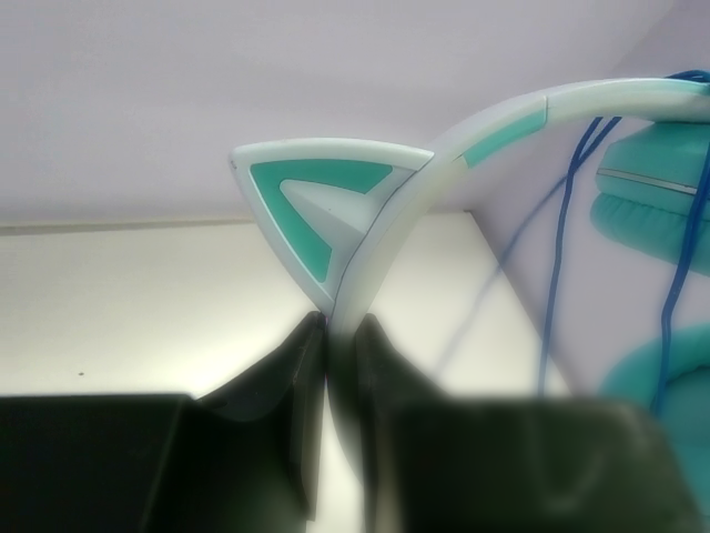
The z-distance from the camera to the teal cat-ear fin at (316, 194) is 11.5 centimetres.
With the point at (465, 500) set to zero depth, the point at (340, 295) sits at 9.2 centimetres.
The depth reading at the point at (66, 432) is 3.2 centimetres.
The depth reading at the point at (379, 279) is 12.3 centimetres.
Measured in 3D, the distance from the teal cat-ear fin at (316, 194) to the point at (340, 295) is 2.8 centimetres.
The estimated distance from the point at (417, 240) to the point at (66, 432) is 89.8 centimetres.
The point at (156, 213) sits 68.5 centimetres from the camera.
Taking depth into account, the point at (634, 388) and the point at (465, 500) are 17.0 centimetres apart.
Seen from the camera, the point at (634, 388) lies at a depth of 16.5 centimetres.
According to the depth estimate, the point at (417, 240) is 91.5 centimetres from the camera.
